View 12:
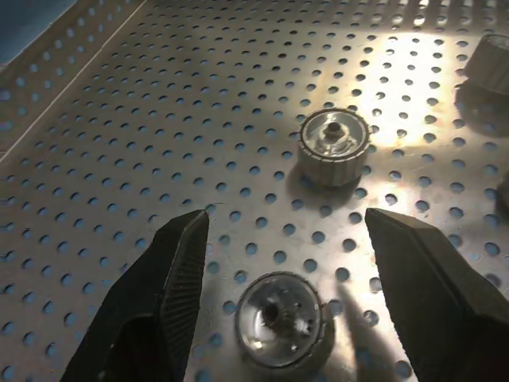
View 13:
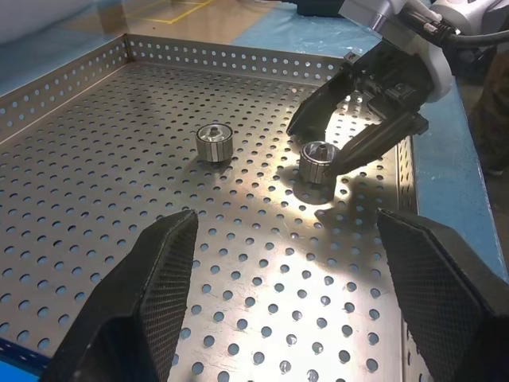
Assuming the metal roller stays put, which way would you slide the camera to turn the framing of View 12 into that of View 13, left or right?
Right

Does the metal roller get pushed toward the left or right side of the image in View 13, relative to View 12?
Left

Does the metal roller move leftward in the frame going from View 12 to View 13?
Yes

